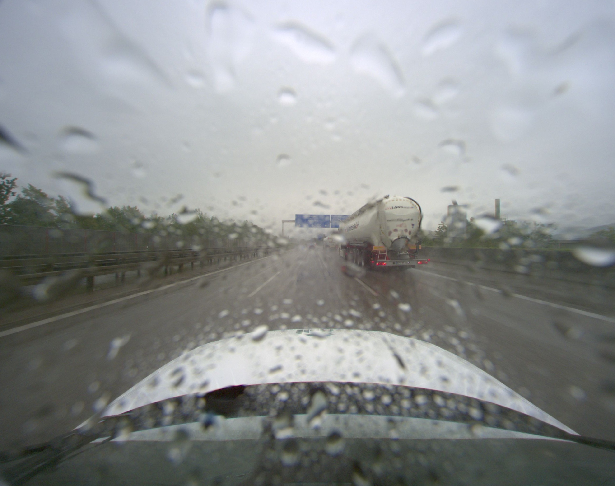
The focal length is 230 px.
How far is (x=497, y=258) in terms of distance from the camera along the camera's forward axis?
12302mm

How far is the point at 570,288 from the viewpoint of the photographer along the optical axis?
7244 millimetres

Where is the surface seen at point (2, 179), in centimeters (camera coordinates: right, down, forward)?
(-3188, -634, 2372)

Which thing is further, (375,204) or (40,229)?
(40,229)

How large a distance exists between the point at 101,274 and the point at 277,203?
57.6 meters

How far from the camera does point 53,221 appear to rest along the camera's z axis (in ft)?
95.6

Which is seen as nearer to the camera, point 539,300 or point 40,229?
point 539,300

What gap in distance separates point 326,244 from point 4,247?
41.4 m

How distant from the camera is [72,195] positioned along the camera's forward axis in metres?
30.7

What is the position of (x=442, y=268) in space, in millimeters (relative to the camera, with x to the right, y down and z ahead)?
(5534, 1106, 9709)

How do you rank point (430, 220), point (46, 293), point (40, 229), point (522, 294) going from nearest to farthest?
point (522, 294), point (46, 293), point (430, 220), point (40, 229)

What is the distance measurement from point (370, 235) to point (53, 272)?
428 inches

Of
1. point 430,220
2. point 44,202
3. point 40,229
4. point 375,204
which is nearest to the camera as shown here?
point 430,220

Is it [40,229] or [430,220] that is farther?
[40,229]

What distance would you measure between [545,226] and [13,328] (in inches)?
1071

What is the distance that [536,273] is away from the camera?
9.85 metres

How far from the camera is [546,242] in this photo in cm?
1701

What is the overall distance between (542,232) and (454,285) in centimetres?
1594

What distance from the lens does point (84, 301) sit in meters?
6.46

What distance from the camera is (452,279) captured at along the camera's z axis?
9.33 meters

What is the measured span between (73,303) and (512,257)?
17.1m

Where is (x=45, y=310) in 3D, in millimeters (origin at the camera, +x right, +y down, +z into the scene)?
(-6286, 1613, 5440)

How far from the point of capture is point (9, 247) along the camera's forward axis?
21161 mm
